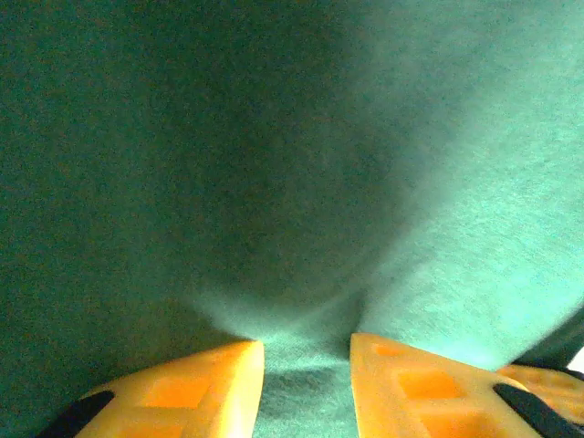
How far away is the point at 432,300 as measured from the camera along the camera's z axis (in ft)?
0.362

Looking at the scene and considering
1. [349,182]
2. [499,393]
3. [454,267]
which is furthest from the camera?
[454,267]

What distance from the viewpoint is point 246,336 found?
0.085 m

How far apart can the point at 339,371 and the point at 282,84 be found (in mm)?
83

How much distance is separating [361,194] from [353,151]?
0.45 inches

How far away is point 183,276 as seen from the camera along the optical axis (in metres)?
0.074

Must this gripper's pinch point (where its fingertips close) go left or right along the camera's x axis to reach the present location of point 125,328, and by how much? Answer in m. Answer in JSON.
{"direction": "left", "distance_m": 0.037}

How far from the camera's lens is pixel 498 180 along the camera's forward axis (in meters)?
0.101

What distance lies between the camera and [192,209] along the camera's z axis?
0.068m

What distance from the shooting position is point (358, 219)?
0.087 metres

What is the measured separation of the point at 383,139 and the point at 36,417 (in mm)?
95

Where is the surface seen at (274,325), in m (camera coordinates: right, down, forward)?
(-0.005, 0.027, 0.089)

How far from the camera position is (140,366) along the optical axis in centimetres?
7.9

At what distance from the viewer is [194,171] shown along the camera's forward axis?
65 mm

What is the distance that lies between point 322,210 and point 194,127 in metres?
0.034

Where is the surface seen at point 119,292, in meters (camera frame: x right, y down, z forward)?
(-0.034, 0.014, 0.069)

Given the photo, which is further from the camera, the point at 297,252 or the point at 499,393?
the point at 297,252

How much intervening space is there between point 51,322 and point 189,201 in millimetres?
34

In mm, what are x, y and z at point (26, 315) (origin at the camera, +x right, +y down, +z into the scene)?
(-48, 17, 63)

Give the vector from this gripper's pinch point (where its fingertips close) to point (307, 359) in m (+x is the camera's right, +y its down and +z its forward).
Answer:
(0.002, 0.005, 0.005)

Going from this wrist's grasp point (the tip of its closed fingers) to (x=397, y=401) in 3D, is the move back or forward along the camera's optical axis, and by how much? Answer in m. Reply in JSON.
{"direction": "back", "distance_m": 0.034}

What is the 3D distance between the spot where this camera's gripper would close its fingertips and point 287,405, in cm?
2.3

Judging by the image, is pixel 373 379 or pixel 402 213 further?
pixel 402 213

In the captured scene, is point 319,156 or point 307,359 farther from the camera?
point 307,359

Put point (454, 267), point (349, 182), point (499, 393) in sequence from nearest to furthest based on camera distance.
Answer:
point (499, 393) → point (349, 182) → point (454, 267)

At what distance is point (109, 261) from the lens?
6.5 centimetres
